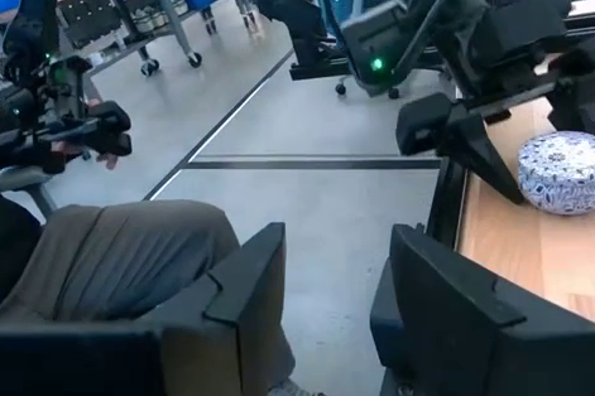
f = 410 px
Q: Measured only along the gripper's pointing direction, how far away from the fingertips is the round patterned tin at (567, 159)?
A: 17.0 centimetres
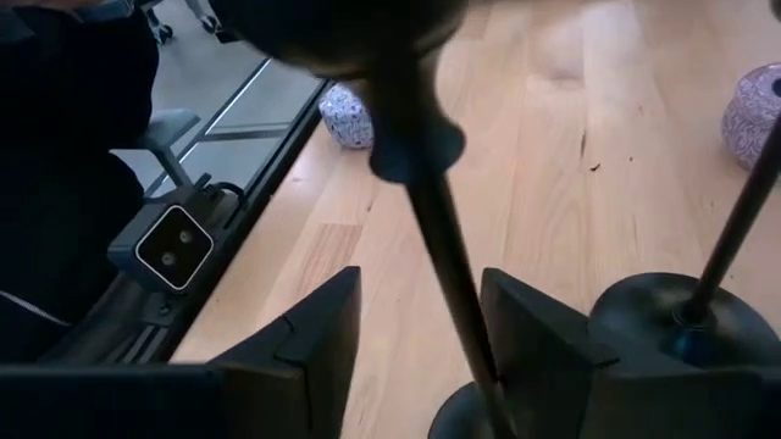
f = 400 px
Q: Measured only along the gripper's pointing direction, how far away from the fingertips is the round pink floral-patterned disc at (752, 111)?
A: 11.2 centimetres
